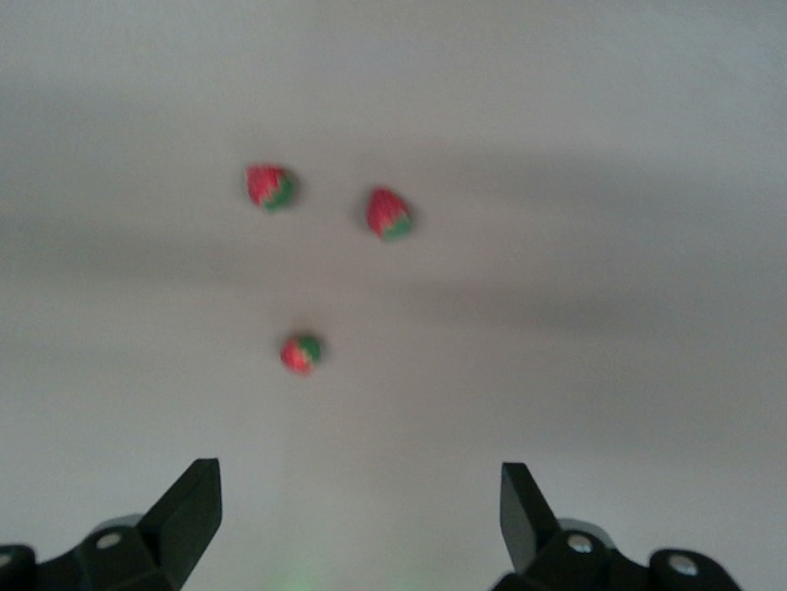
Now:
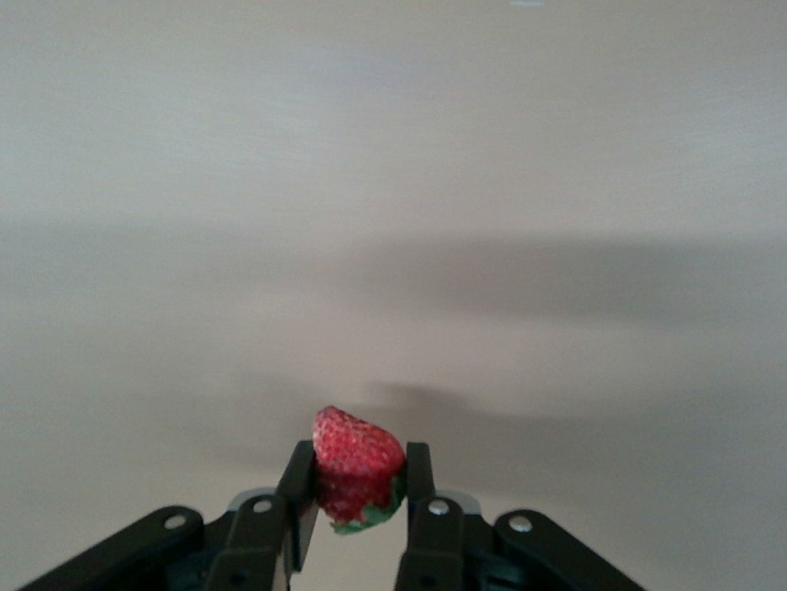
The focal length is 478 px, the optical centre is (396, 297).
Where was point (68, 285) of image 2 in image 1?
out of view
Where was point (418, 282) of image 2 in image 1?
[82, 61]
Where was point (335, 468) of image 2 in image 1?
moved
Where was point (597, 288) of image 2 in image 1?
[187, 75]
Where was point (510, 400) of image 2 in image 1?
[149, 142]
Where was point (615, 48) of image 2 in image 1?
out of view
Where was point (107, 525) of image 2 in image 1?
out of view
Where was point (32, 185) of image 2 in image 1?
out of view
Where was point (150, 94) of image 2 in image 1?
out of view
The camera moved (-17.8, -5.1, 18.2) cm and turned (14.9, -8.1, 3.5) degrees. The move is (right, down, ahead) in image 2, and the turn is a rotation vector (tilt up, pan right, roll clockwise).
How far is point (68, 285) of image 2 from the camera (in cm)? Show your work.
Same point in image 1: out of view, so can't triangulate
Depth by eye ~ 20.7 cm
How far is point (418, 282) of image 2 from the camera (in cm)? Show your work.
Same point in image 1: (82, 61)
Lens distortion: small
Without the rotation = (82, 61) rotated by (-14.9, 8.1, -3.5) degrees = (183, 226)
Parallax in x = 183 - 418 = -235 px
Pixels from centre = 183 - 396 = -213 px
Depth = (focal length * move right - pixels from centre * move ahead) / parallax = (478 * (-17.8) - (-213) * 18.2) / (-235) = (-8508.4 - (-3876.6)) / (-235) = -4631.8 / (-235) = 19.7 cm
